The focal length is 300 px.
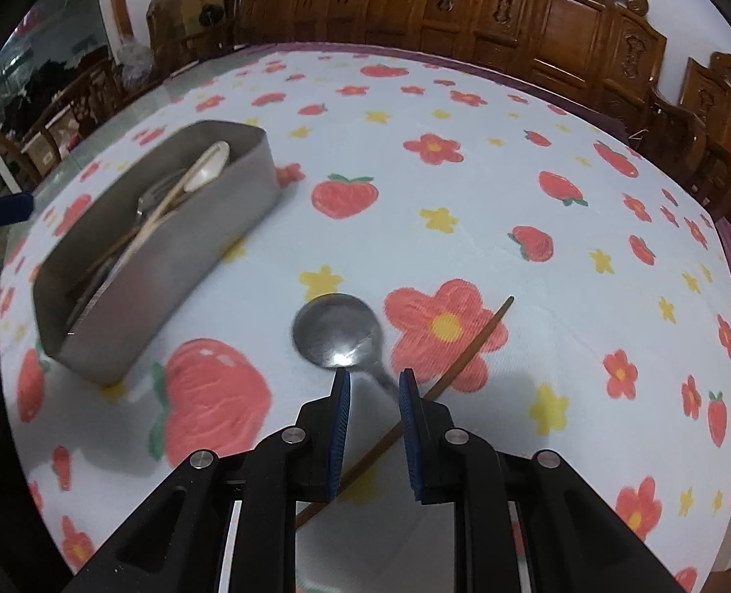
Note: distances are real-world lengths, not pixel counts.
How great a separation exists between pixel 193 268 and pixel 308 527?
16.1cm

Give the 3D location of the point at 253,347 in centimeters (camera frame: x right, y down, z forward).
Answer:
(-6.1, 2.8, 15.6)

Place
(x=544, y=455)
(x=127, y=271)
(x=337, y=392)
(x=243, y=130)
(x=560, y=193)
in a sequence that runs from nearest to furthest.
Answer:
(x=544, y=455), (x=337, y=392), (x=127, y=271), (x=243, y=130), (x=560, y=193)

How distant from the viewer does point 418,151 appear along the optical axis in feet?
0.817

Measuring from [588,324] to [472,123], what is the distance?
25.2 cm

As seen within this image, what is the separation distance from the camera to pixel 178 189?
0.190m

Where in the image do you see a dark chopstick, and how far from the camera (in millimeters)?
(474, 346), 152 millimeters

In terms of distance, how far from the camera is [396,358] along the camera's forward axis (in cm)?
15.1

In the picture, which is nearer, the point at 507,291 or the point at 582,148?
the point at 507,291

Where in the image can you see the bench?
[491, 15]

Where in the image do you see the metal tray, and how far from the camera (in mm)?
(180,268), 159 mm

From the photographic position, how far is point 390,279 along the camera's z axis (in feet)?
0.578

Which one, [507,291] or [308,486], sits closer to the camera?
[308,486]

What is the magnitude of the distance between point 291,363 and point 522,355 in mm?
125

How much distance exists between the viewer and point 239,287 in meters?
0.177

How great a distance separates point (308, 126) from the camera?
0.932 feet

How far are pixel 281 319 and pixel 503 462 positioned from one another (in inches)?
5.23

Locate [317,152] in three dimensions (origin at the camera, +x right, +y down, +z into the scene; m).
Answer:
(-0.044, -0.132, 0.252)

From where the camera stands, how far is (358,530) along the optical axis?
10.6 cm

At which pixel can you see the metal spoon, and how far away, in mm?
(338, 332), 157 mm

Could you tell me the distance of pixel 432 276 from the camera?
176mm
